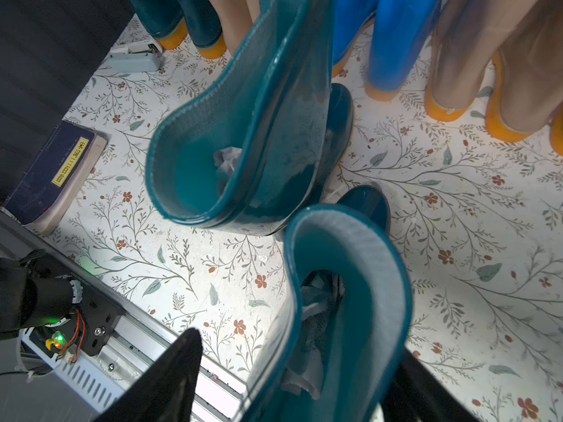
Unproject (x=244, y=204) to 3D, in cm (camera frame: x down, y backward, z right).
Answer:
(-0.3, -10.0, -1.5)

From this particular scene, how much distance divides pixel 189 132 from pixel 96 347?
0.396 m

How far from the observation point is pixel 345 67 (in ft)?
1.325

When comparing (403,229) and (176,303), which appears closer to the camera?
(403,229)

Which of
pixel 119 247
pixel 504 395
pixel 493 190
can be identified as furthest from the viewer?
pixel 119 247

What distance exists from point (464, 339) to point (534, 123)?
0.852 feet

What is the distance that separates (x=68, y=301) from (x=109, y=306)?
2.28 inches

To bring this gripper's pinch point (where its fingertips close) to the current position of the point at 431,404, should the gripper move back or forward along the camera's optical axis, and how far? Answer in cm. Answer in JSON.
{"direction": "back", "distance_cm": 3.7}

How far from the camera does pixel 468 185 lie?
0.322 metres

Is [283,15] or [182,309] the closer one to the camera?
[283,15]

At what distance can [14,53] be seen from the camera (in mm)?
445

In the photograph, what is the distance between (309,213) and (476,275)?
13.29 inches

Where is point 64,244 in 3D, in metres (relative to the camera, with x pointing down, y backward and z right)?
(0.053, -0.419, -0.370)

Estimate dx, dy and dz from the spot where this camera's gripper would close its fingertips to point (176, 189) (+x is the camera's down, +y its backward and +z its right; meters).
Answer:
(-0.058, -0.012, -0.051)

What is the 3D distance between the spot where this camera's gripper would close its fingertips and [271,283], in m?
0.246

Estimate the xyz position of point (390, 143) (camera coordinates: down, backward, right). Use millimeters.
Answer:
(-97, -357, 168)

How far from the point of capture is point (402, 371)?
7.1cm

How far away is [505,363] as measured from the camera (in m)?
0.267

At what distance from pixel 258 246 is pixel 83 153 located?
0.357 m

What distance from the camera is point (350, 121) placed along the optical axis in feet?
1.141

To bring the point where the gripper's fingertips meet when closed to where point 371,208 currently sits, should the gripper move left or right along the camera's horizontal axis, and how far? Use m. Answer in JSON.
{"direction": "right", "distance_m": 0.109}

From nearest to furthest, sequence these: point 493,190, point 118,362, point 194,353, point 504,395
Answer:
point 194,353 < point 504,395 < point 493,190 < point 118,362

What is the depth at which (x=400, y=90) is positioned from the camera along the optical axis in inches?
14.77

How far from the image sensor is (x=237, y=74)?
0.109 m

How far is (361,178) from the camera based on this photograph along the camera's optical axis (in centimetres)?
35.3

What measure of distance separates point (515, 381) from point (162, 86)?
677 mm
